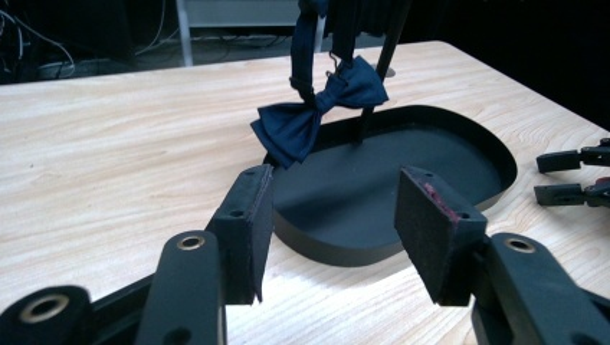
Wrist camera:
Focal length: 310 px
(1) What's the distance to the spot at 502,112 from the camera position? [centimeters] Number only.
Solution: 48.8
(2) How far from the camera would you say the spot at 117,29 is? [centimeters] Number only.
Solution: 130.4
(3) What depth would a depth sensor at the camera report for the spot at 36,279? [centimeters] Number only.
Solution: 21.7
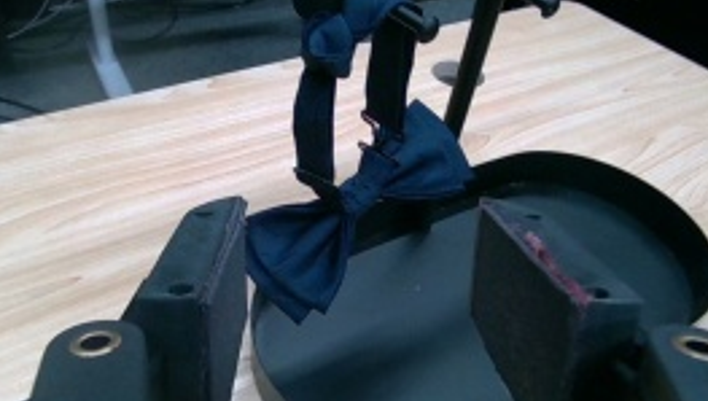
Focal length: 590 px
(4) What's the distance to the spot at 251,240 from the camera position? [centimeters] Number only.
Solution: 25.3
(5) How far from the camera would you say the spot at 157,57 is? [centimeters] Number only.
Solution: 169.6
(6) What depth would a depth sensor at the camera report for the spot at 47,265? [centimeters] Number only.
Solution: 33.2
